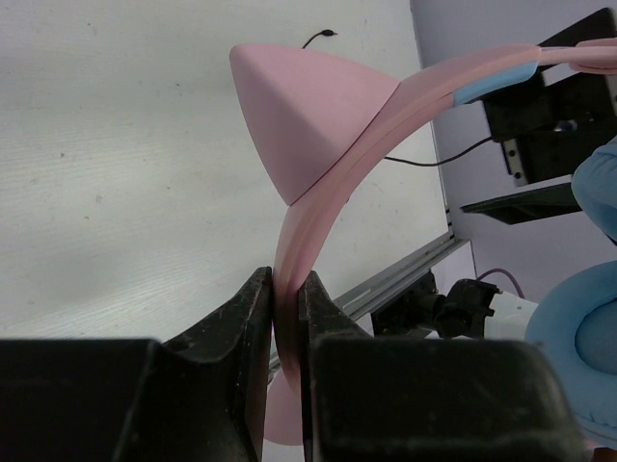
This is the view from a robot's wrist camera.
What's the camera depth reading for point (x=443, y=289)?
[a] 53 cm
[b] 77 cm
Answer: b
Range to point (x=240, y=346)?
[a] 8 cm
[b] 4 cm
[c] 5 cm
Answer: a
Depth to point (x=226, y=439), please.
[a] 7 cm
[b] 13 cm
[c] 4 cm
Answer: a
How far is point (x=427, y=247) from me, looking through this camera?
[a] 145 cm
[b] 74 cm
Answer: b
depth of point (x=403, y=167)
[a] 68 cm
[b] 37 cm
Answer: a
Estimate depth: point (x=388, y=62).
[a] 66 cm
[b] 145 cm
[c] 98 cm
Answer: a
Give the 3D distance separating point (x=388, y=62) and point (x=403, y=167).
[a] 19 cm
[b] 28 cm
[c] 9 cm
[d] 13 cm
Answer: a
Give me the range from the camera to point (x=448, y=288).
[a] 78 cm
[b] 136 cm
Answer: a
